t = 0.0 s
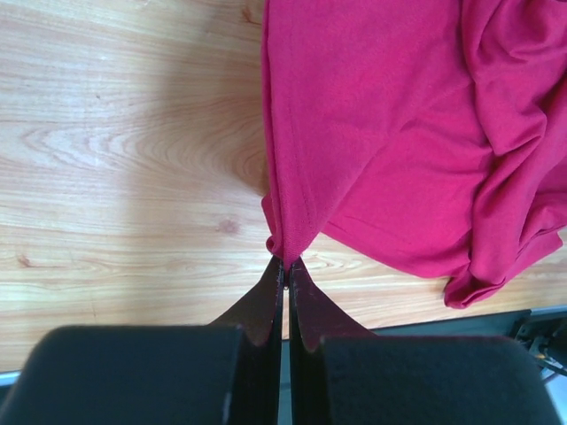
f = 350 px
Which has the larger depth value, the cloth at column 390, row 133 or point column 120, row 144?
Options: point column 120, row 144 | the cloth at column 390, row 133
the cloth at column 390, row 133
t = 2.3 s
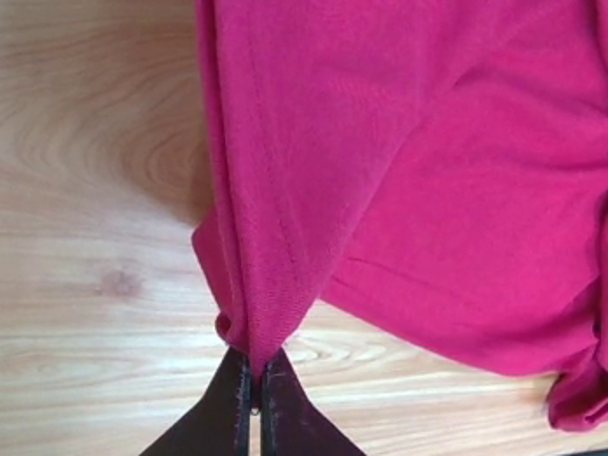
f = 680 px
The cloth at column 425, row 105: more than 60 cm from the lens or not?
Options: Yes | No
No
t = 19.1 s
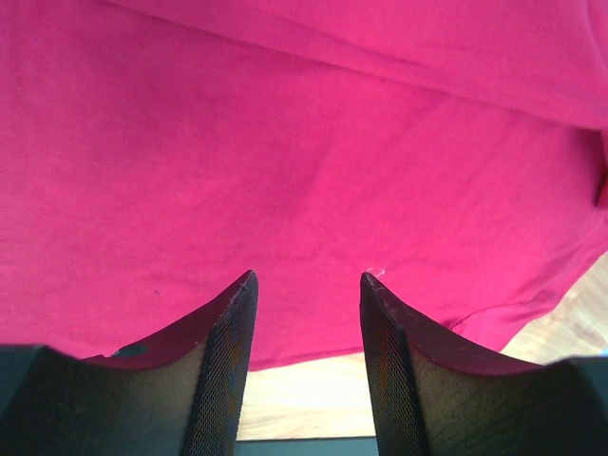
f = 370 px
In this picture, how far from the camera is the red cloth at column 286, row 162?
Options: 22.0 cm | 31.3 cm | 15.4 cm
22.0 cm
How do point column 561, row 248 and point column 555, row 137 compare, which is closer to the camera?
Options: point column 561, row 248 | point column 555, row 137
point column 555, row 137
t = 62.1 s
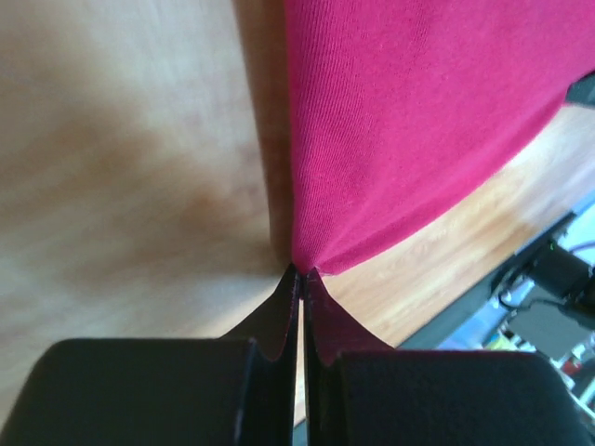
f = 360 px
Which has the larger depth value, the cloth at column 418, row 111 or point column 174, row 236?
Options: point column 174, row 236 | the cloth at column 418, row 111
the cloth at column 418, row 111
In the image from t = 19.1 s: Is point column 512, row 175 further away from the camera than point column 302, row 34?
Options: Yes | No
Yes
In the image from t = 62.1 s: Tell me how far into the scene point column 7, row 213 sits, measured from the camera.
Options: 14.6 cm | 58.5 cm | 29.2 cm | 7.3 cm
7.3 cm
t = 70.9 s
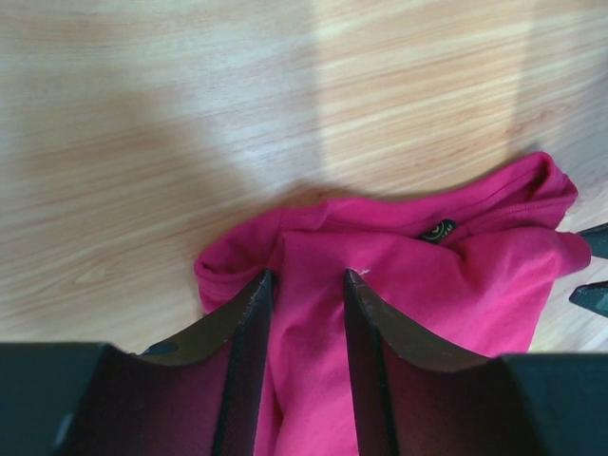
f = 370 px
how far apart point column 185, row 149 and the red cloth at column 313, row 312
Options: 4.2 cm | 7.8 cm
7.8 cm
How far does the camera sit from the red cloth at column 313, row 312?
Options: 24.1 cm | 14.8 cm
14.8 cm
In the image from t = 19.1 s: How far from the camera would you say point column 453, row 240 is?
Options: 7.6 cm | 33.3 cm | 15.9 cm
33.3 cm
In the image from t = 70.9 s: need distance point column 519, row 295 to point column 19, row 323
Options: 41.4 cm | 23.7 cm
23.7 cm
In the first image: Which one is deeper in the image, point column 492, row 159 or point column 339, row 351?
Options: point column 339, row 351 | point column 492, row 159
point column 492, row 159
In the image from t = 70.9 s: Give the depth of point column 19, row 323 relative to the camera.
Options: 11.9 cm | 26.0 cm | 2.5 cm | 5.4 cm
11.9 cm
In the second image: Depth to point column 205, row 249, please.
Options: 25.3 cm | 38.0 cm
25.3 cm
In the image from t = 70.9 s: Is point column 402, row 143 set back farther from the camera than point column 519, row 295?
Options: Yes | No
No
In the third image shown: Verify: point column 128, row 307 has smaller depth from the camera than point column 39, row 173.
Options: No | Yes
No
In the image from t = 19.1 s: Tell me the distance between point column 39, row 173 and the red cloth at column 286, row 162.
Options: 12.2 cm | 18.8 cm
12.2 cm
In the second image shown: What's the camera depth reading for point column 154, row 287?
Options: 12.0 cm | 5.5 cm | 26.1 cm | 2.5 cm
26.1 cm
